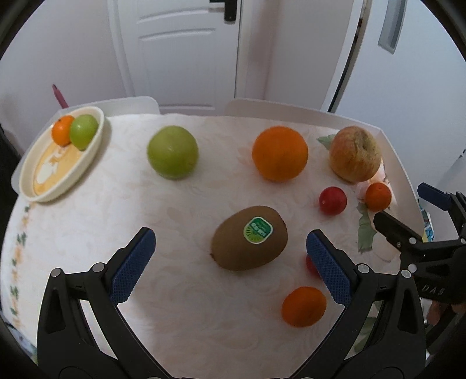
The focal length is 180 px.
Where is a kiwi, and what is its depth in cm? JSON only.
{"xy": [249, 238], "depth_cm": 12.2}
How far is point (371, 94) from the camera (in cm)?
24.3
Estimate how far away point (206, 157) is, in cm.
21.1
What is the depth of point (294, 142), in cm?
16.7
